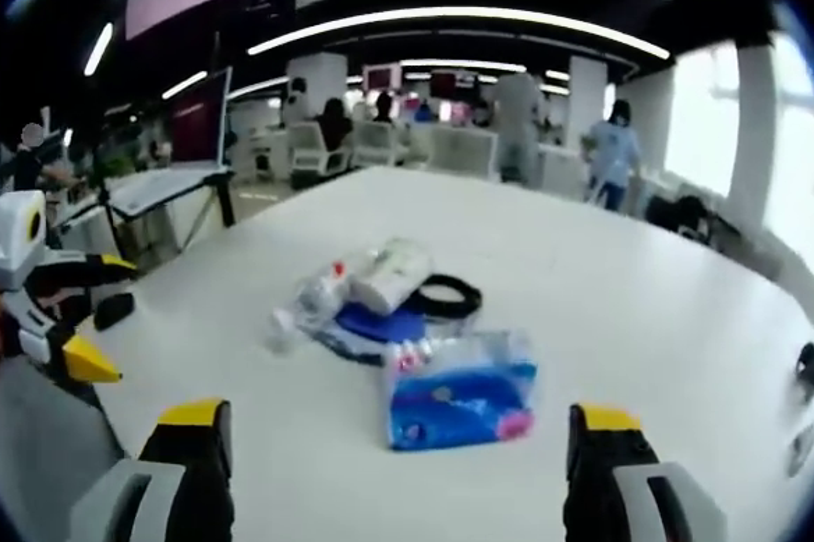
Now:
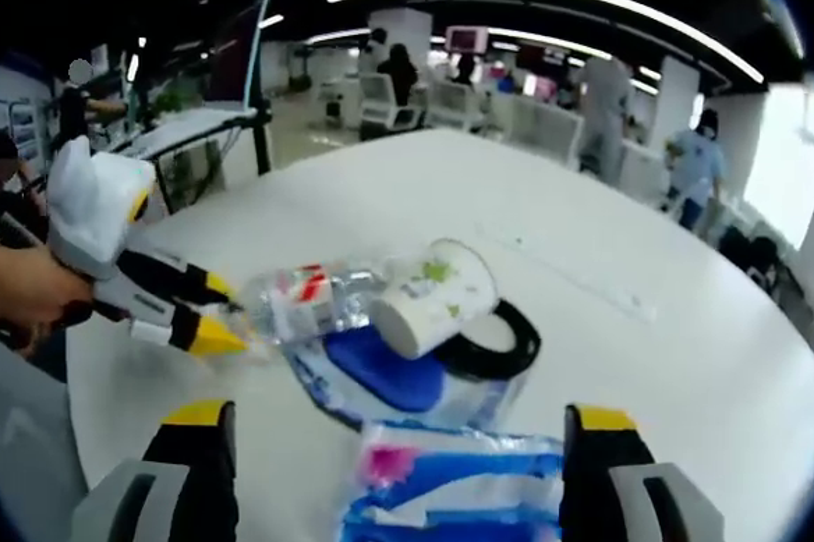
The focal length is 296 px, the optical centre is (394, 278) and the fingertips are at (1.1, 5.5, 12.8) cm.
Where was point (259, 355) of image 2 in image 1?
[292, 339]
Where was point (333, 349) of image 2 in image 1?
[342, 320]
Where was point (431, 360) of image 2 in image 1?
[409, 315]
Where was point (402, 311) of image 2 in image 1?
[369, 283]
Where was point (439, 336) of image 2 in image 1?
[400, 294]
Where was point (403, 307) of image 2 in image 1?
[369, 280]
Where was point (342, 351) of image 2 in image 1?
[347, 320]
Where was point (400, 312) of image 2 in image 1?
[368, 284]
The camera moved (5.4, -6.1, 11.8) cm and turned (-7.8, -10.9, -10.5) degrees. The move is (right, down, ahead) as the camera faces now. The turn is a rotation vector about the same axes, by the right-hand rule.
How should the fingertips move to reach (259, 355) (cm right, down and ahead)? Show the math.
Same point in image 1: (292, 339)
Lens distortion: small
Without the rotation = (292, 339) rotated by (7.8, 10.9, 10.5) degrees = (347, 283)
Parallax in x = 347 − 259 = 88 px
Pixels from centre = 347 − 394 = -47 px
Depth = (focal length × move right − pixels from centre × move ahead) ÷ parallax = (296 × 5.4 − (-47) × 11.8) ÷ 88 = (1598.4 − (-554.6)) ÷ 88 = 2153 ÷ 88 = 24.5 cm
Right of the camera ≈ -12.4 cm
Down from the camera ≈ 7.1 cm
Offset = (right, down, depth) − fingertips = (-12.4, 7.1, 24.5) − (1.1, 5.5, 12.8) = (-13.5, 1.6, 11.7) cm
Between the fingers? no
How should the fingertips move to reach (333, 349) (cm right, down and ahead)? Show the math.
Same point in image 1: (342, 320)
Lens distortion: small
Without the rotation = (342, 320) rotated by (7.8, 10.9, 10.5) degrees = (396, 274)
Parallax in y = 274 − 349 = -75 px
Pixels from centre = 274 − 278 = -4 px
Depth = (focal length × move down − pixels from centre × move ahead) ÷ parallax = (296 × (-6.1) − (-4) × 11.8) ÷ (-75) = (-1805.6 − (-47.2)) ÷ (-75) = -1758.4 ÷ (-75) = 23.4 cm
Right of the camera ≈ -5.0 cm
Down from the camera ≈ 5.8 cm
Offset = (right, down, depth) − fingertips = (-5.0, 5.8, 23.4) − (1.1, 5.5, 12.8) = (-6.1, 0.3, 10.6) cm
Between the fingers? no
